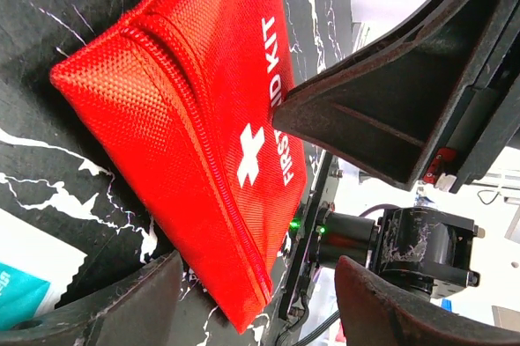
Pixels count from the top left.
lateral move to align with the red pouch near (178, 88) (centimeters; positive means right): -2.2
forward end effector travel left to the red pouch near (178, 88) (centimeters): 1.2
